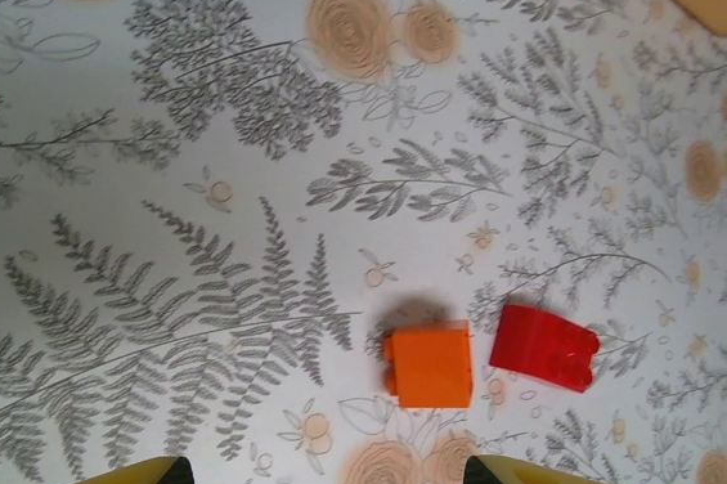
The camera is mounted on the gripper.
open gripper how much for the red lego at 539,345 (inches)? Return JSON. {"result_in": 1.2}
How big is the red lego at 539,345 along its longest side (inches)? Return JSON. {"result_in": 1.9}
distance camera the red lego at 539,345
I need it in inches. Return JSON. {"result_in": 9.2}
